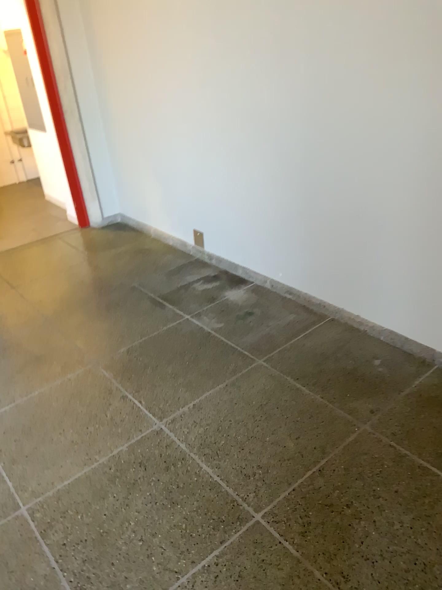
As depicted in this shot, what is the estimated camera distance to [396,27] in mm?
2119

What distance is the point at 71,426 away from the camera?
242 centimetres

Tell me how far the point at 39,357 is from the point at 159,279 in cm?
112

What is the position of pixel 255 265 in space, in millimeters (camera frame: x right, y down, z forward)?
(254, -168, 3492)

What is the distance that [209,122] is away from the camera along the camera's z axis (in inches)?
131

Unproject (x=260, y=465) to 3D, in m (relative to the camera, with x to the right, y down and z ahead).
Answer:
(0.17, 0.76, 2.10)

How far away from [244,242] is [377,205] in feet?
3.87

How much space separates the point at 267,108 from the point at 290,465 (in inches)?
77.7

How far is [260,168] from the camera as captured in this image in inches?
122

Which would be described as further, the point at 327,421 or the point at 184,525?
the point at 327,421

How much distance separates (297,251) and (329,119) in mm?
859

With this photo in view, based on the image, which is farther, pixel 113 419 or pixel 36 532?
pixel 113 419

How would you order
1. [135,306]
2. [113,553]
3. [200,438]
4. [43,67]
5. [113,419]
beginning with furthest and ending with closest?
[43,67]
[135,306]
[113,419]
[200,438]
[113,553]

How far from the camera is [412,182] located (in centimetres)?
231

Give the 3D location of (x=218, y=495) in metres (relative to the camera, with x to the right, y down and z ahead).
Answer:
(-0.01, 0.84, 1.99)

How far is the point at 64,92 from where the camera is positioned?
432 cm

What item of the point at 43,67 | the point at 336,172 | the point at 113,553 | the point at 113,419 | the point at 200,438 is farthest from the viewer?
the point at 43,67

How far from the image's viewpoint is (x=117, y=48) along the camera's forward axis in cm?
386

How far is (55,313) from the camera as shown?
135 inches

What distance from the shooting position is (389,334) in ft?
9.08

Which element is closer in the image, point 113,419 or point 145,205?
point 113,419

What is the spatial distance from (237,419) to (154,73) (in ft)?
8.51

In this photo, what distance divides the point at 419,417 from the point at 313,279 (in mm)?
1122
